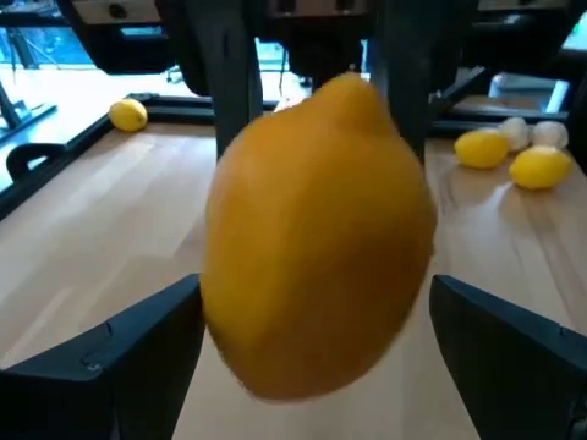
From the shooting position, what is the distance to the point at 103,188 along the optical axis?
52.3cm

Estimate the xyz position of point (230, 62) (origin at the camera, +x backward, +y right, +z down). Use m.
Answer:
(-0.110, -0.018, -0.044)

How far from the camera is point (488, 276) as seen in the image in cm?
38.1

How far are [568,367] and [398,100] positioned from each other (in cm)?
7.0

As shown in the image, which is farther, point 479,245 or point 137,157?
point 137,157

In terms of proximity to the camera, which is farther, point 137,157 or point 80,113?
point 80,113

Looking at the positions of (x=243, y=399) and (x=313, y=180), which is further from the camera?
(x=243, y=399)

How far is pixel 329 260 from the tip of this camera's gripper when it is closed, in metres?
0.045

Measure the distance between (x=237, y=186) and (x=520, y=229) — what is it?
0.444m

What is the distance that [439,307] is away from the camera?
102mm

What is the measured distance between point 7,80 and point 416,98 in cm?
407.2

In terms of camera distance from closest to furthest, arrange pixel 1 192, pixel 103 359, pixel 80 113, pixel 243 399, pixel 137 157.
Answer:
pixel 103 359 → pixel 243 399 → pixel 1 192 → pixel 137 157 → pixel 80 113

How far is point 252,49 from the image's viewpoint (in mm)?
118

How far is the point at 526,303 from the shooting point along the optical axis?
355mm

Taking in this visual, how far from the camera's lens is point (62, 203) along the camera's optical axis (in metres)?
0.500

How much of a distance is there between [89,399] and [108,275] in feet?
1.249

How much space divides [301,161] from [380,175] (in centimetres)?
1.4

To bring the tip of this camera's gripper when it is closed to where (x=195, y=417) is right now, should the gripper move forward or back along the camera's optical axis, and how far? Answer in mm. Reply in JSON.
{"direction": "forward", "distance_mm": 174}

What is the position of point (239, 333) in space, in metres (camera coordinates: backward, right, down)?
(-0.076, -0.011, 0.022)

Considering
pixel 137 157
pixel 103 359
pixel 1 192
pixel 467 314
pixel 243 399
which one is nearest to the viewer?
pixel 103 359

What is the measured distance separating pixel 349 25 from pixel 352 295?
11.1 centimetres

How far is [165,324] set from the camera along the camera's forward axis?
7.8 cm

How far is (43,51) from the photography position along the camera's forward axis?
10.937 ft

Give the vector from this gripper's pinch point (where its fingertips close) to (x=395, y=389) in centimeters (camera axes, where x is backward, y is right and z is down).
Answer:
(-18.7, 6.8, 10.7)

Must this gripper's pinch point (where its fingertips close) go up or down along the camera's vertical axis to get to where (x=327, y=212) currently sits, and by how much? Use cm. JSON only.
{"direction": "up", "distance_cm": 2.2}

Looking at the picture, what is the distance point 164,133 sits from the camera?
2.115 feet

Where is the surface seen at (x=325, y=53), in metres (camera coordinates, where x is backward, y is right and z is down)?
(-0.158, 0.013, -0.066)
